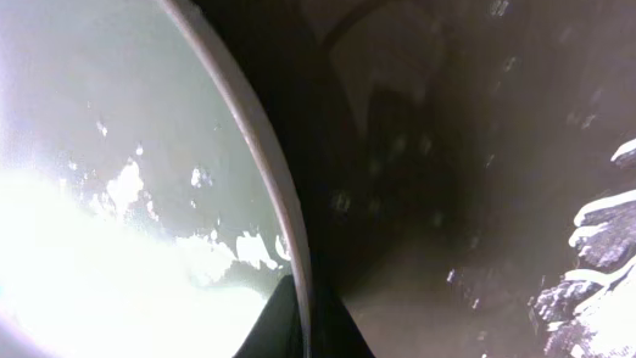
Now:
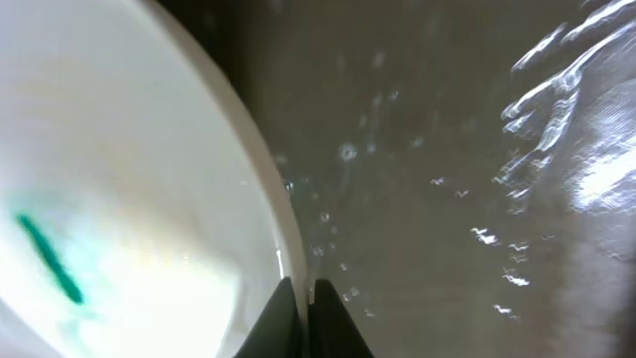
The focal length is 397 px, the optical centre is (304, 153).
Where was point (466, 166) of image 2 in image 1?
[497, 268]
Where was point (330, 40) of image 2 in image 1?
[362, 44]
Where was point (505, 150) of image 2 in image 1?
[559, 264]
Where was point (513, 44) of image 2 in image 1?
[620, 116]
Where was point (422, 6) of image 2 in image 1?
[501, 28]
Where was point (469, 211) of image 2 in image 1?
[483, 330]
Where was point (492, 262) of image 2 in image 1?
out of view
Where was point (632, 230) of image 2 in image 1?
out of view
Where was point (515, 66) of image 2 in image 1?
[614, 149]
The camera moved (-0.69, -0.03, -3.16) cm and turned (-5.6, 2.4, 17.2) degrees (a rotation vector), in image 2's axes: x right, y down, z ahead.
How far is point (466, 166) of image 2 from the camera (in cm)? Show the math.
Match in image 1: (497, 268)
Lens distortion: small
With the camera's turn undone = (497, 268) rotated by (5.6, -2.4, -17.2) degrees = (493, 169)
Shift in x = 493 - 466 = 27 px
Pixels from centre = 493 - 304 = 189 px
Depth = (focal length · move right - pixels from centre · move ahead) / shift = (397 · (-0.69) - 189 · (-3.16)) / 27 = (-273.93 - (-597.24)) / 27 = 323.31 / 27 = 12.0 cm
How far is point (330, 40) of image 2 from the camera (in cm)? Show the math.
Match in image 1: (362, 44)
Lens distortion: small
With the camera's turn undone = (362, 44) rotated by (5.6, -2.4, -17.2) degrees = (305, -8)
Shift in y = -8 - 40 = -48 px
Pixels from centre = -8 - 153 = -161 px
Depth = (focal length · move down - pixels from centre · move ahead) / shift = (397 · (-0.03) - (-161) · (-3.16)) / (-48) = (-11.91 - 508.76) / (-48) = -520.67 / (-48) = 10.8 cm
